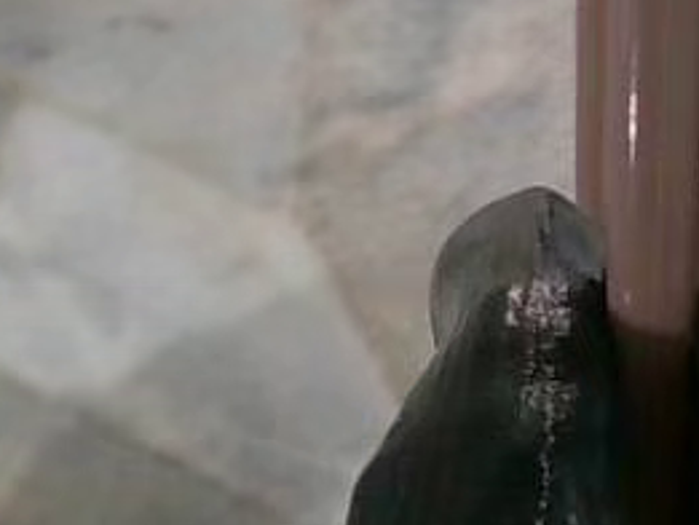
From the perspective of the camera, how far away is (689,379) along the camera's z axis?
69 millimetres

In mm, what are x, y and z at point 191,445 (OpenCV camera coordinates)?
(-94, 111, 701)

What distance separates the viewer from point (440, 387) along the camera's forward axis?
0.223ft

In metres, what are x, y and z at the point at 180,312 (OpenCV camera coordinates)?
(-0.102, 0.030, 0.709)

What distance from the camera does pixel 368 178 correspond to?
71.5 cm

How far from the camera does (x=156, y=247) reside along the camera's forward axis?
0.714 metres

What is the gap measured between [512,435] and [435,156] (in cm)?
66.0

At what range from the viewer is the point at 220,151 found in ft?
2.359

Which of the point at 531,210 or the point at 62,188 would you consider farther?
the point at 62,188

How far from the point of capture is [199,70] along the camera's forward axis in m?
0.725

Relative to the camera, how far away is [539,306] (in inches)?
2.74

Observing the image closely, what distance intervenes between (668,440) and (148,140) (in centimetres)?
67.3

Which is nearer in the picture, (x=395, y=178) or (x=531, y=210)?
(x=531, y=210)

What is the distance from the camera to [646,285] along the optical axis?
0.069m

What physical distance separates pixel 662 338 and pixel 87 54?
69.7 centimetres

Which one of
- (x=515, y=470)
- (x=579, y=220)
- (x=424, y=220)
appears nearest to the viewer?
(x=515, y=470)

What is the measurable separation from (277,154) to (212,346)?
0.419 ft

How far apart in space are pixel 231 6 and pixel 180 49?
0.043 metres

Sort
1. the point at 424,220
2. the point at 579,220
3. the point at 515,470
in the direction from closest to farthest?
the point at 515,470, the point at 579,220, the point at 424,220

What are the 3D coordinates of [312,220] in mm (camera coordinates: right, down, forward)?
(-23, -27, 713)

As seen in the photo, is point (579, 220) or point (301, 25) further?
point (301, 25)

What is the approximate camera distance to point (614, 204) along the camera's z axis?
70 mm

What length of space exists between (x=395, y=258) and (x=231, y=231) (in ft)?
0.340
